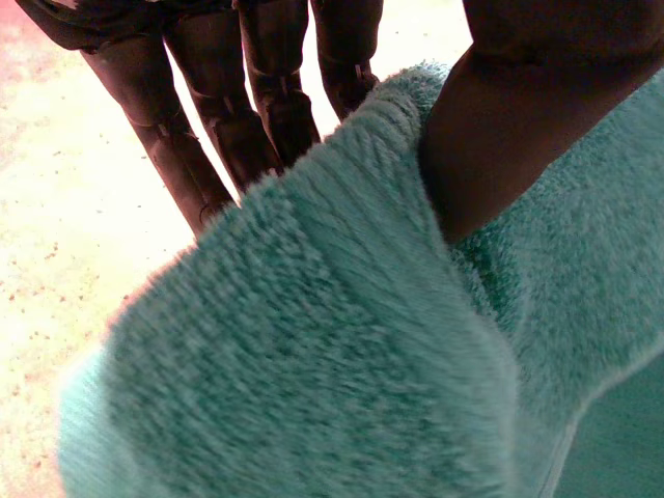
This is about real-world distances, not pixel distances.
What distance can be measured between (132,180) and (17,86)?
0.335 m

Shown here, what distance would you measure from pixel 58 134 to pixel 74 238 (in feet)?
0.747

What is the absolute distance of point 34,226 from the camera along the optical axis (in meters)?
0.624

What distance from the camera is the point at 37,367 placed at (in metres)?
0.527

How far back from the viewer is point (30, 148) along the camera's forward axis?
0.696 meters

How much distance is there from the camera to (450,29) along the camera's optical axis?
96.2 centimetres

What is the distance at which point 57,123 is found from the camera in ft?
2.383

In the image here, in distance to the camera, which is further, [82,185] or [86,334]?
[82,185]

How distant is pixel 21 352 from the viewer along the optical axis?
21.06 inches

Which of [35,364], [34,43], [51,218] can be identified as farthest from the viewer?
[34,43]

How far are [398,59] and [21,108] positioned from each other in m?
0.751

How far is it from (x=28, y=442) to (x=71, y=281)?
0.212 meters

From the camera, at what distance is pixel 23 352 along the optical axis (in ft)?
1.756

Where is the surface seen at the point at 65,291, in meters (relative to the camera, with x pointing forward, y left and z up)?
(0.580, 0.383, -0.055)

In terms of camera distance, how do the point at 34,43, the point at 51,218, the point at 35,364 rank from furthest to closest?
1. the point at 34,43
2. the point at 51,218
3. the point at 35,364

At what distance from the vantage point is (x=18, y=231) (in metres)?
0.618

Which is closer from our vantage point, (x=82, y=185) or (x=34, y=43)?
(x=82, y=185)

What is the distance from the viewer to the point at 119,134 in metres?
0.726

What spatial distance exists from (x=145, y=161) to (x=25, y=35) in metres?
0.450

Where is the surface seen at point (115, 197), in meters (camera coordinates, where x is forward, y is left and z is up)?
(0.662, 0.355, 0.090)

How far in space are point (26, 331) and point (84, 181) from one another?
25.8cm

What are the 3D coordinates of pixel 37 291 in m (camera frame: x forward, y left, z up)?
(0.576, 0.422, -0.055)

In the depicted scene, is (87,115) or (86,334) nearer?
(86,334)
